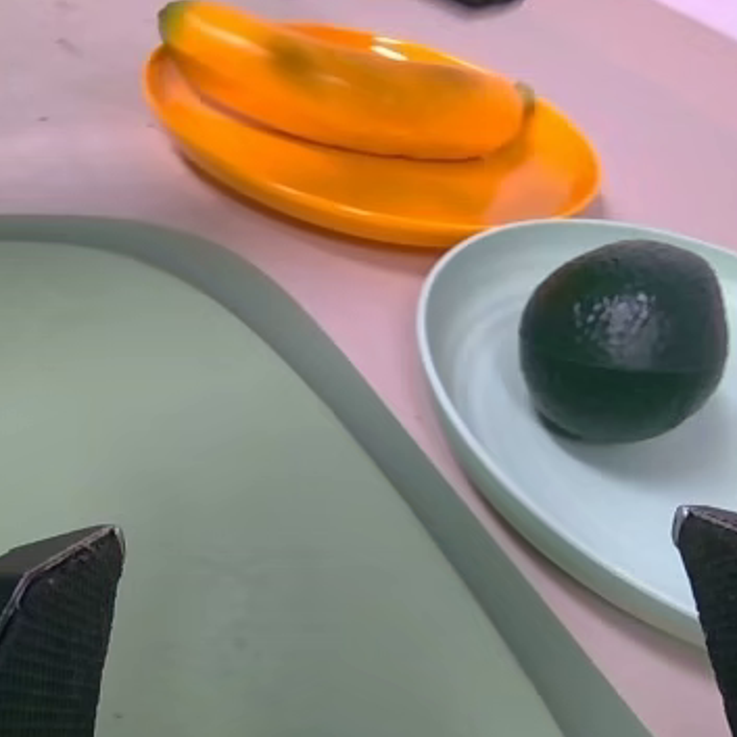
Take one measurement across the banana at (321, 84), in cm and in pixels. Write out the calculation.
Real span: about 16.5 cm
Edge pixels: (160, 52), (520, 124)
Apparent span = sqrt((520 - 160)^2 + (124 - 52)^2) = 367 px
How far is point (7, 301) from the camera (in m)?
0.238
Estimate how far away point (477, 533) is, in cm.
21.5
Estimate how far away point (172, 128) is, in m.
0.322
